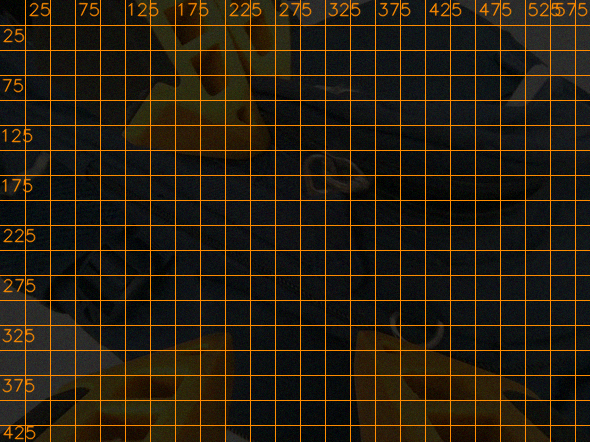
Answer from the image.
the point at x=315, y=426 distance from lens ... 13.7 cm
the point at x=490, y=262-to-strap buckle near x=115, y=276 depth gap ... 4.9 cm
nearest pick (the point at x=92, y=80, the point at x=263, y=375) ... the point at x=92, y=80
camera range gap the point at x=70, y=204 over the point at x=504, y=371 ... 7.3 cm
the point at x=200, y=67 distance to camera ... 9.0 cm
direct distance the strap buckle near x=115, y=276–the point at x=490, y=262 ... 14.5 cm
